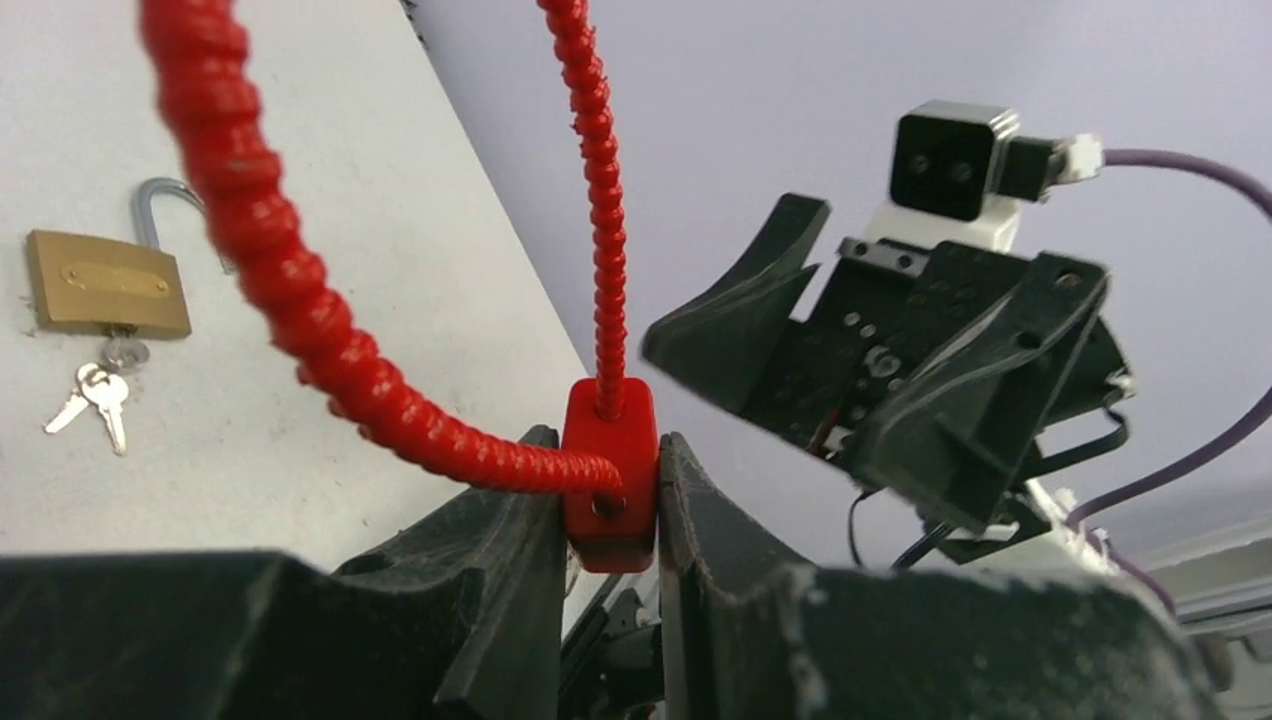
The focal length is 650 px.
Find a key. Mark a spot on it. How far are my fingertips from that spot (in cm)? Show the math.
Where the fingertips would meet: at (610, 442), depth ≈ 14.9 cm
Key: at (90, 371), depth ≈ 32.3 cm
Ahead = object depth - fingertip depth = 32.3 - 14.9 = 17.4 cm
Right of the fingertips ≈ -26.8 cm
Down from the fingertips ≈ -1.5 cm
Distance = √(ahead² + right² + down²) = √(17.4² + (-26.8)² + (-1.5)²) = 32.0 cm
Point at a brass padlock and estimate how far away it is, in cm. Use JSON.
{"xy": [104, 281], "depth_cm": 33.2}
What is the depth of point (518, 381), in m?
0.663
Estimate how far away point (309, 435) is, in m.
0.422
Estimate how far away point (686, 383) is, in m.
0.236
